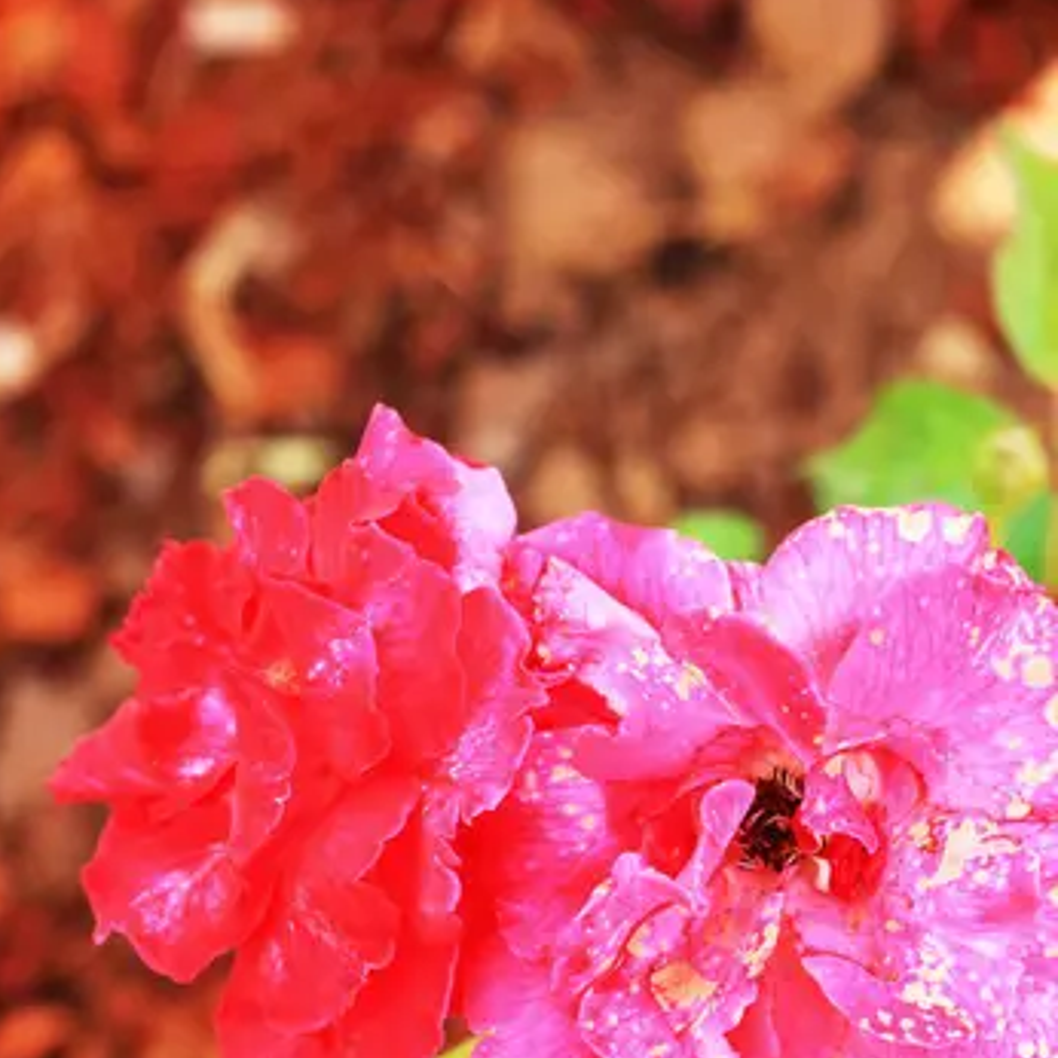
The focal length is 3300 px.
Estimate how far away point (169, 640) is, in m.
0.355
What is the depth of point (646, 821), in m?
0.335
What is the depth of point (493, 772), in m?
0.333
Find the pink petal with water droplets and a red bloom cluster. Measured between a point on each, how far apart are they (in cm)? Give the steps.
Pink petal with water droplets: pixel (854, 573), depth ≈ 33.6 cm
Red bloom cluster: pixel (313, 775), depth ≈ 34.3 cm
Offset in the image plane ≈ 5.9 cm
Depth offset = 34.3 - 33.6 = 0.7 cm
Total distance = √(offset in the image plane² + depth offset²) = √(5.9² + 0.7²) = 5.9 cm
